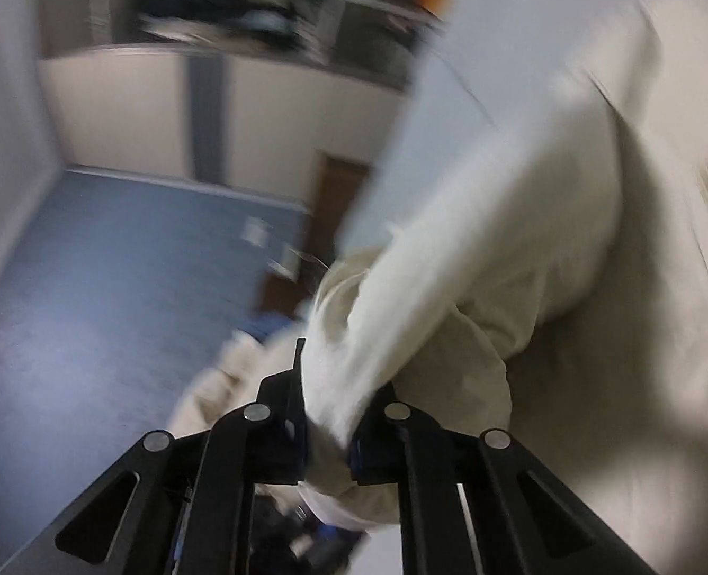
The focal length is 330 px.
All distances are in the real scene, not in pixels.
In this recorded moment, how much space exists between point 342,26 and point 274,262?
4.484ft

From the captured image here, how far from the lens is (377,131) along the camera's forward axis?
1481 mm

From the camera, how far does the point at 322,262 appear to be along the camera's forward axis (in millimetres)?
1582

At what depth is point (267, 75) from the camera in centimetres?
122.2

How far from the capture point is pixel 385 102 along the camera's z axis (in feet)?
4.388

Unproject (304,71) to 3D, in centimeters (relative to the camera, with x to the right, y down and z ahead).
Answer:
(-20.5, -97.0, 121.0)

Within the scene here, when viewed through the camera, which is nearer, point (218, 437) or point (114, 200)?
point (218, 437)

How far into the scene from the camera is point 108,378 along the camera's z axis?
1.234 meters

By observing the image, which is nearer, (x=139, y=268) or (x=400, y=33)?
(x=400, y=33)

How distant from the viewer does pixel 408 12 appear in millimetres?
1023

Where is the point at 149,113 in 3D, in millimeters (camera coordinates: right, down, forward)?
(-1123, -966, 1341)

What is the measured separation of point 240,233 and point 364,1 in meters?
1.427

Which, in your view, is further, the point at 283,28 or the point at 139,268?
the point at 139,268

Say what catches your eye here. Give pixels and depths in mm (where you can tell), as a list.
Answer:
- garment (513, 221)
- bed (433, 99): 657 mm

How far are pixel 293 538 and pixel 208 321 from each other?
147.9 centimetres

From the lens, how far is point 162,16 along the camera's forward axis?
0.928 m

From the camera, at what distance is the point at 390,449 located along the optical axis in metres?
0.078

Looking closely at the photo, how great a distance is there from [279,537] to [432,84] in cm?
89.0
